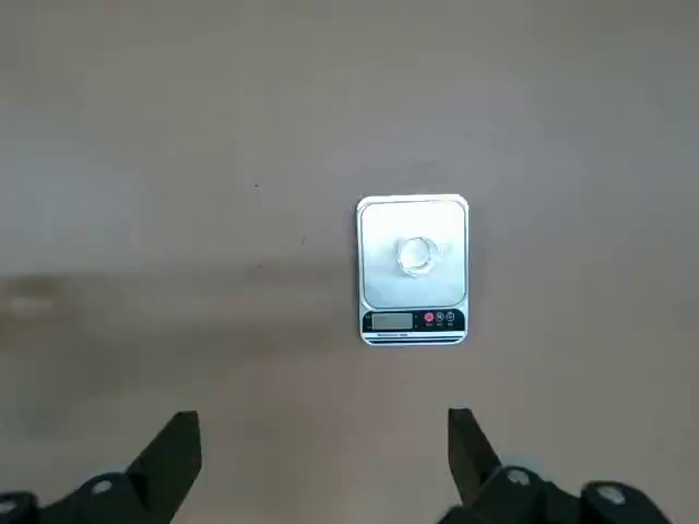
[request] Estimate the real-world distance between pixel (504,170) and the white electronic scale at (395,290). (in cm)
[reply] It's about 21.8 cm.
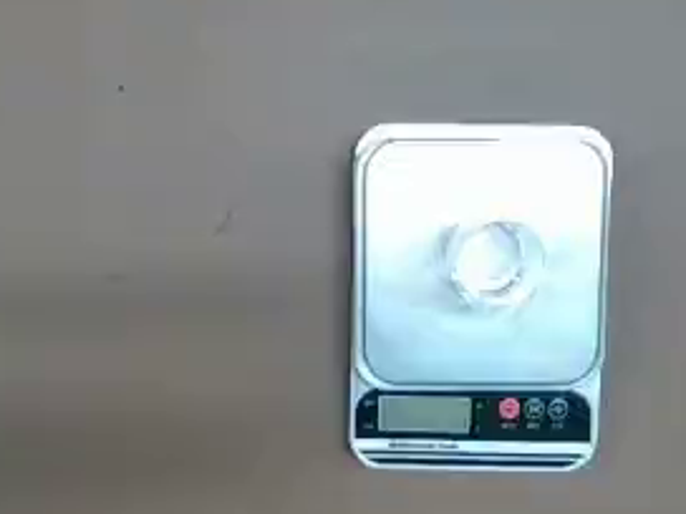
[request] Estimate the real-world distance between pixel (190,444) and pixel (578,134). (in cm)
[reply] It's about 29.4 cm.
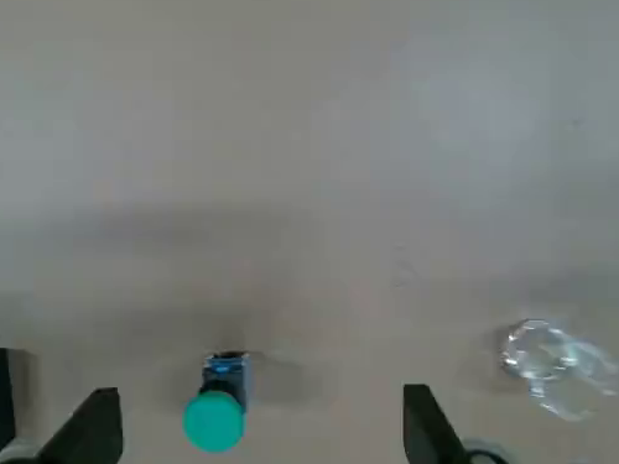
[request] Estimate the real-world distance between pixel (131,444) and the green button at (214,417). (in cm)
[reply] It's about 12.6 cm.
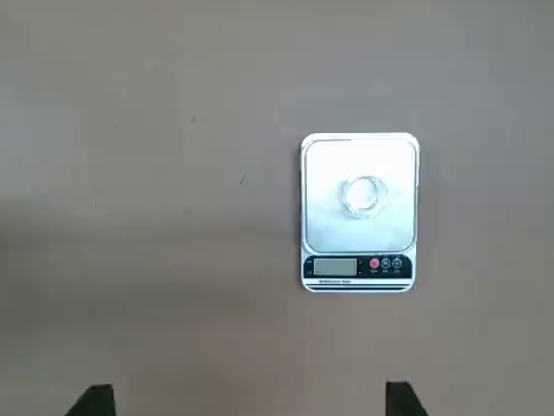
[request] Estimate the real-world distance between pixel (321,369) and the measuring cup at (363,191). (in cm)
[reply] It's about 24.9 cm.
